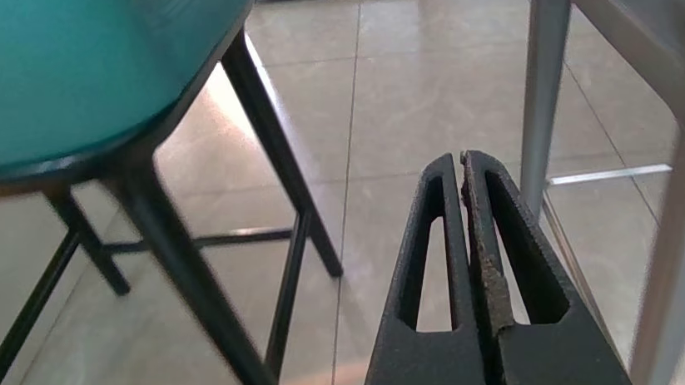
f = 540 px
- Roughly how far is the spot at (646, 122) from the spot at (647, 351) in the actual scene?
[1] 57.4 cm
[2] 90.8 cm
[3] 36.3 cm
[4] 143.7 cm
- [2]
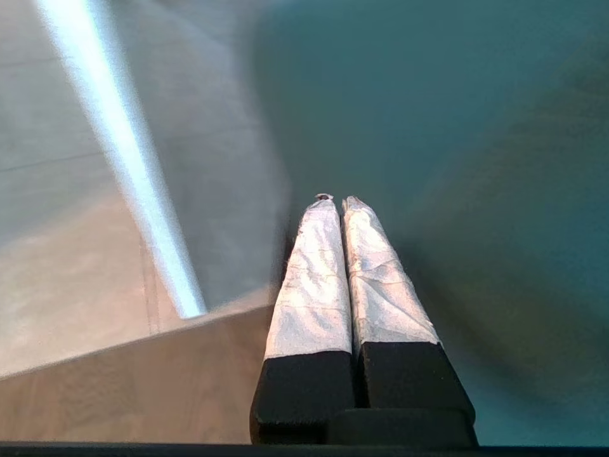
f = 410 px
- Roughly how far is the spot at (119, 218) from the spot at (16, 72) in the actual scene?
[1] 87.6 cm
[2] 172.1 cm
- [1]
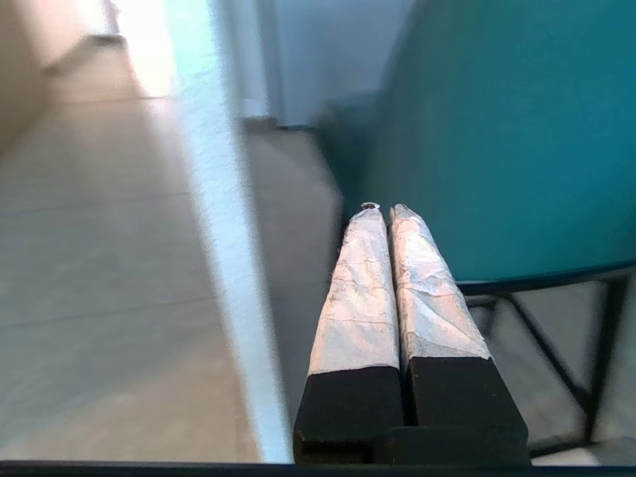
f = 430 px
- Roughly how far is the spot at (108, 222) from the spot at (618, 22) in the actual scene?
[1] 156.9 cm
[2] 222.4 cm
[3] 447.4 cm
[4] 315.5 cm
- [1]
